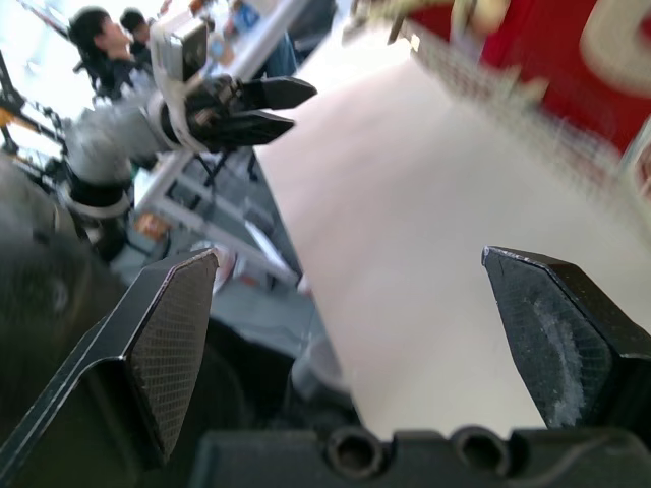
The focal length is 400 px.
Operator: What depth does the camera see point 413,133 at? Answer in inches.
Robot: Looks like 14.5 in.
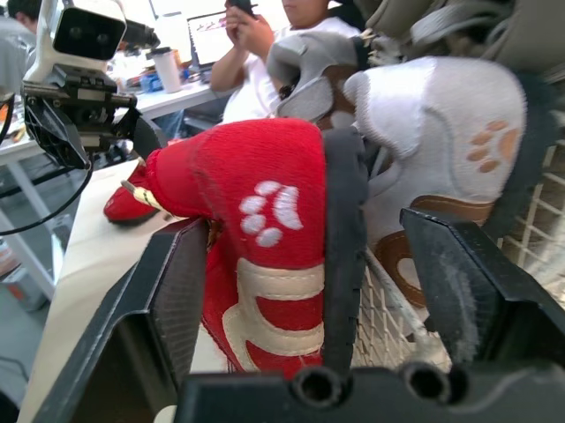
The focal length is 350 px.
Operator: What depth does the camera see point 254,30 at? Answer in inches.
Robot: Looks like 40.2 in.
